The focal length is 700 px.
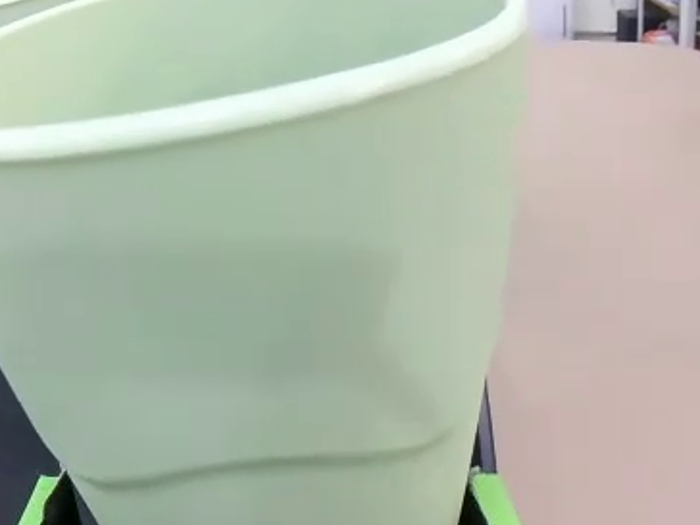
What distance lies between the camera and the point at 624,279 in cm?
30.3

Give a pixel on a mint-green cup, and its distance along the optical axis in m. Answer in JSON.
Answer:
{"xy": [216, 300], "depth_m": 0.063}

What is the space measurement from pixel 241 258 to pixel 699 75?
604 millimetres

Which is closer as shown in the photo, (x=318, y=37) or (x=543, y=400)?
(x=318, y=37)

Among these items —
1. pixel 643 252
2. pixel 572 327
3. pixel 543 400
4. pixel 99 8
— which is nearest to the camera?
pixel 99 8

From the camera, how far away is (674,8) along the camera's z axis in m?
2.508

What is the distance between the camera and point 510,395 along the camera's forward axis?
0.248 meters

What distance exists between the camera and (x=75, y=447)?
0.080 meters

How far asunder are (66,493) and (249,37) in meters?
0.092

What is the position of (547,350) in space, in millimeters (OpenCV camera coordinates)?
(78, 34, 266)

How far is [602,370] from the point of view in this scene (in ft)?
0.836

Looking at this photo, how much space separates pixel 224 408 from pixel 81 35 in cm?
7.1

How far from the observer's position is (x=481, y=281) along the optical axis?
79mm

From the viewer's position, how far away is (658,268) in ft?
1.015

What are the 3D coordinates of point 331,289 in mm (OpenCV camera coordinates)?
(-2, 3, 65)

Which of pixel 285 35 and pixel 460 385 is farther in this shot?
pixel 285 35

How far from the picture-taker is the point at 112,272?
60 mm
